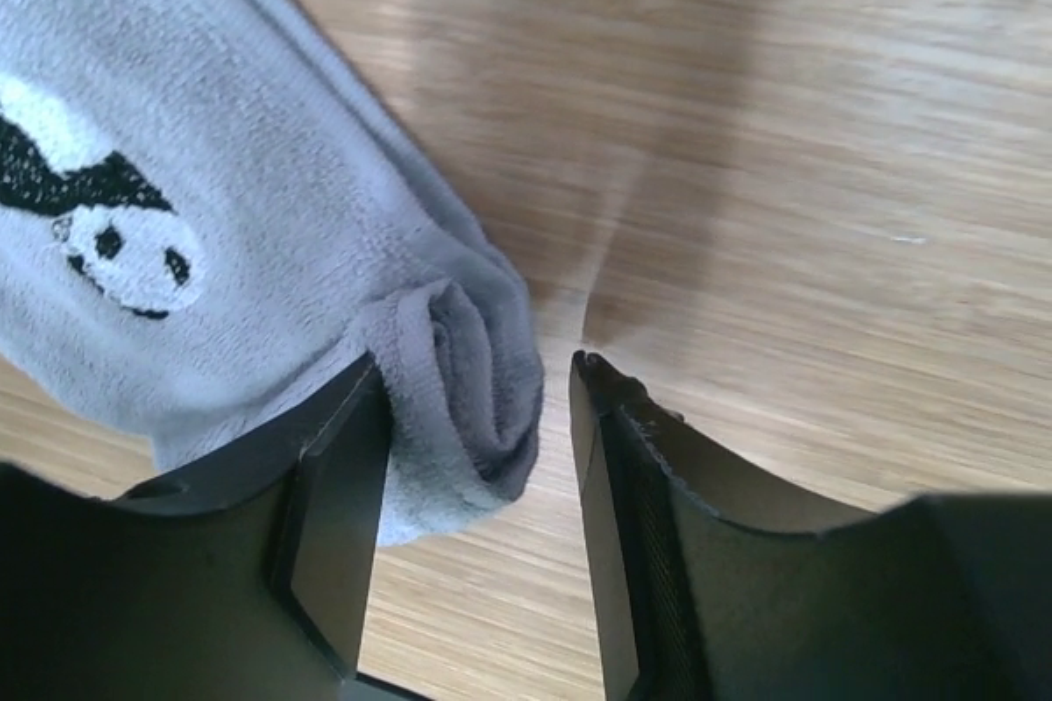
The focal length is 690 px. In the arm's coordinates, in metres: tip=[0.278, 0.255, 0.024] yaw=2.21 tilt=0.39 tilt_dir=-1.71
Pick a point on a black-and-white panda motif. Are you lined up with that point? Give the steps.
Black-and-white panda motif: at (9, 148)
Going straight down, the gripper lands at: (480, 362)
Error right in the image ≈ -0.106 m
Error up in the image ≈ 0.038 m
Image right, in the arm's axes = (cos(yaw), sin(yaw)) = (cos(2.21), sin(2.21)) = (-0.597, 0.803)
Image up, in the arm's axes = (-sin(yaw), cos(yaw)) = (-0.803, -0.597)
Move = error right × image right + error up × image up = -0.106 × (-0.597, 0.803) + 0.038 × (-0.803, -0.597) = (0.033, -0.108) m
Goal = tip + move = (0.278, 0.255) + (0.033, -0.108) = (0.311, 0.147) m
Length of the move = √(0.033² + (-0.108)²) = 0.113 m
Lined up (within 0.02 m)? 0.113 ≥ 0.02, so no
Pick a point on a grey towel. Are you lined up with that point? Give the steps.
Grey towel: at (184, 218)
Going straight down, the gripper lands at: (480, 362)
Error right in the image ≈ -0.067 m
Error up in the image ≈ 0.025 m
Image right, in the arm's axes = (cos(yaw), sin(yaw)) = (cos(2.21), sin(2.21)) = (-0.597, 0.803)
Image up, in the arm's axes = (-sin(yaw), cos(yaw)) = (-0.803, -0.597)
Move = error right × image right + error up × image up = -0.067 × (-0.597, 0.803) + 0.025 × (-0.803, -0.597) = (0.020, -0.069) m
Goal = tip + move = (0.278, 0.255) + (0.020, -0.069) = (0.298, 0.186) m
Length of the move = √(0.020² + (-0.069)²) = 0.072 m
Lined up (within 0.02 m)? 0.072 ≥ 0.02, so no
